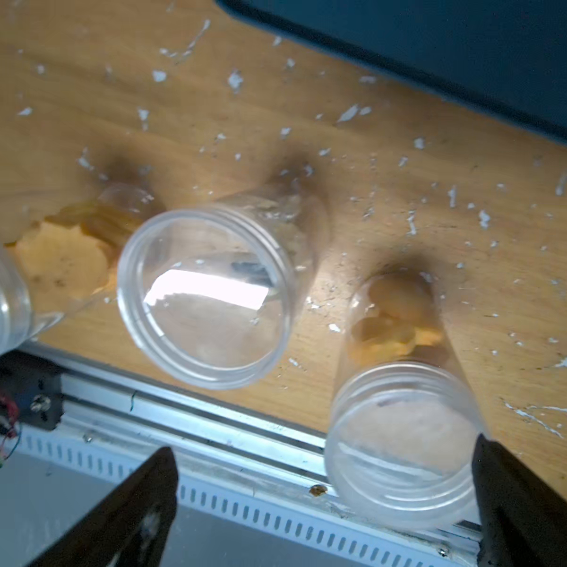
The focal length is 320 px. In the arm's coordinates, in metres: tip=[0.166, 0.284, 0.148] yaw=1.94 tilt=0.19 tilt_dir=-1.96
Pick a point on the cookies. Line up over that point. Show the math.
Cookies: at (391, 318)
Going straight down, the gripper lands at: (352, 289)
Offset right in the picture ≈ 0.023 m
Offset up in the picture ≈ 0.008 m (measured in the arm's xy plane; from this camera angle, the point appears below the landing spot)
Picture right, in the arm's axes = (cos(yaw), sin(yaw)) = (cos(1.94), sin(1.94)) = (-0.361, 0.933)
Picture up, in the arm's axes = (-sin(yaw), cos(yaw)) = (-0.933, -0.361)
Move = offset right × picture right + offset up × picture up = 0.023 × (-0.361, 0.933) + 0.008 × (-0.933, -0.361) = (-0.016, 0.019) m
Target = tip + move = (0.166, 0.284) + (-0.016, 0.019) = (0.150, 0.303) m
Distance to move = √((-0.016)² + 0.019²) = 0.025 m
Already lined up (within 0.02 m)? 0.025 ≥ 0.02, so no
